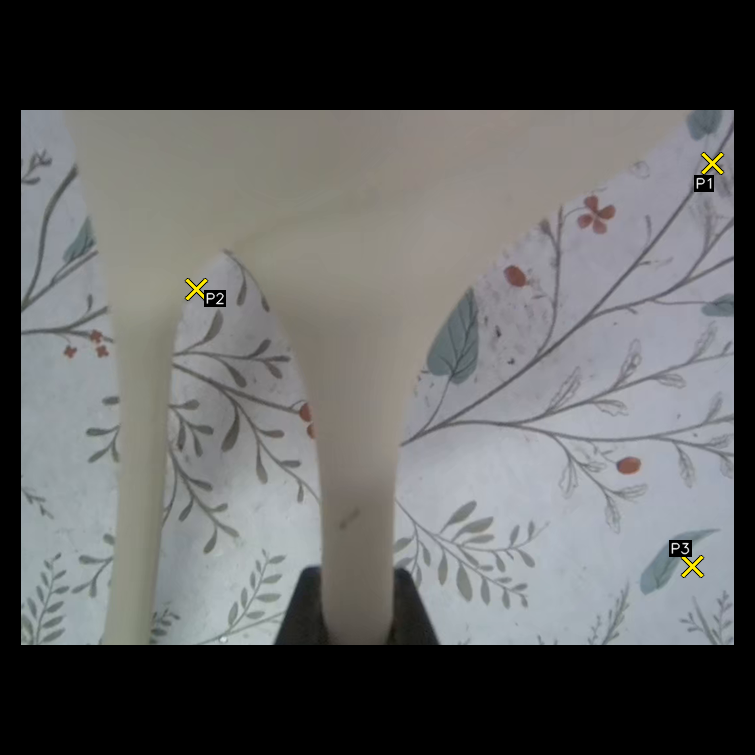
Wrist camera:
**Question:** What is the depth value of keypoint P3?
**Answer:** It's 17.1 centimetres away.

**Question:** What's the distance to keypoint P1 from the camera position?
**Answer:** I'd say 15.5 centimetres.

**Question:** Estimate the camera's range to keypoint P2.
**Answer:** 14.8 centimetres from the camera.

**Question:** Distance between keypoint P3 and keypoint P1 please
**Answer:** Best guess: 13.4 centimetres.

